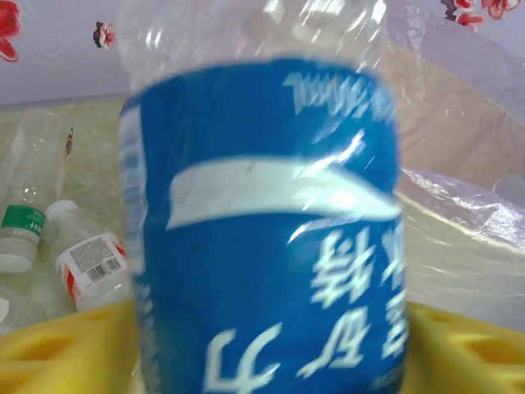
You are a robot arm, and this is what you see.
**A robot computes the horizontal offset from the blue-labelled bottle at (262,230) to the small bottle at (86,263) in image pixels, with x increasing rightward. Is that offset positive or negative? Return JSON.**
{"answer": "negative"}

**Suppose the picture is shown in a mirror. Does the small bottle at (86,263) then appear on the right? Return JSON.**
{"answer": "yes"}

